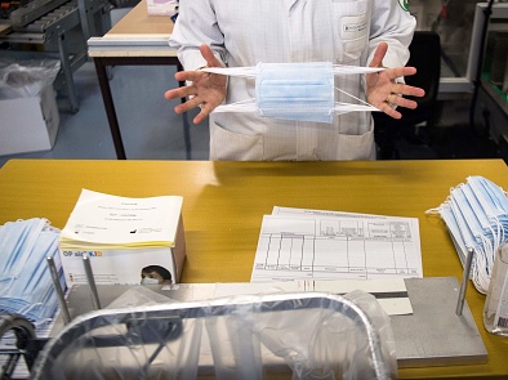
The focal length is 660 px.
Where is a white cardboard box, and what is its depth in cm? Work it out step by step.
Pixel: (124, 262)
Edges: (62, 269), (185, 254)
Size in the image = √((185 − 62)² + (269 − 254)²) = 124 px
Physical size ≈ 19.3 cm
Depth = focal length × physical size / size in the image = 660 × 19.3 / 124 = 102.7 cm
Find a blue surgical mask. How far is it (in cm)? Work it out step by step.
Pixel: (295, 90)
Edges: (201, 70), (378, 110)
Size in the image = √((378 − 201)² + (110 − 70)²) = 181 px
Physical size ≈ 32.3 cm
Depth = focal length × physical size / size in the image = 660 × 32.3 / 181 = 117.8 cm
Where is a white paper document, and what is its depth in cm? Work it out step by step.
Pixel: (335, 246)
Edges: (257, 246), (419, 246)
Size in the image = 419 − 257 = 162 px
Physical size ≈ 28.7 cm
Depth = focal length × physical size / size in the image = 660 × 28.7 / 162 = 116.9 cm
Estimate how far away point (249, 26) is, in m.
1.384
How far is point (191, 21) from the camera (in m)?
1.429
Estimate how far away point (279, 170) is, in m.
1.389
